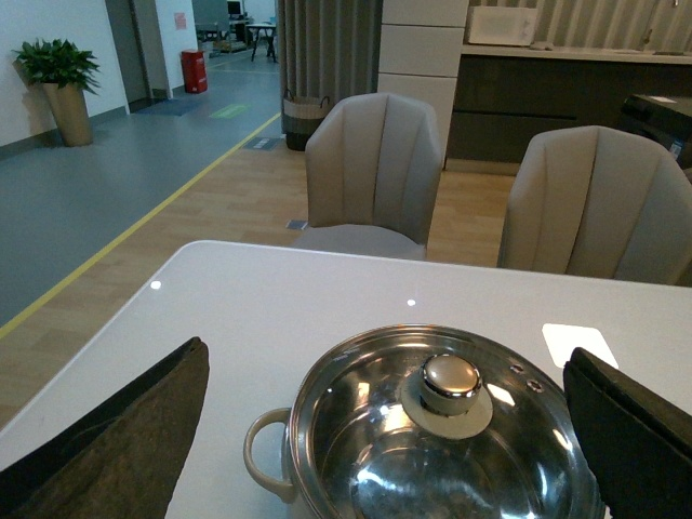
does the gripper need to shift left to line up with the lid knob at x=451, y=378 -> No
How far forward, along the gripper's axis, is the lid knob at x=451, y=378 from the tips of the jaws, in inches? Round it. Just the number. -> 6
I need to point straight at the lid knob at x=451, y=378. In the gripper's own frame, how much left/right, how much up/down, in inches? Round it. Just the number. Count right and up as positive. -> (3, -6)
